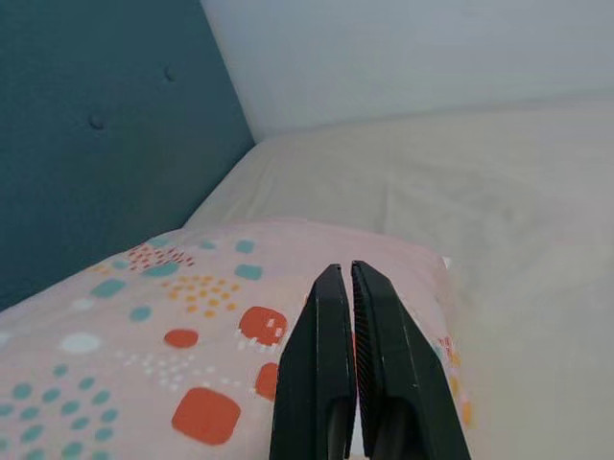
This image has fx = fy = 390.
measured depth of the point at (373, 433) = 7.4 cm
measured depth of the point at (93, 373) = 22.5 cm
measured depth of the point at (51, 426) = 21.6 cm
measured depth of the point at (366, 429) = 7.7 cm
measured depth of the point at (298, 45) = 86.8 cm
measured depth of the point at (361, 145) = 87.5 cm
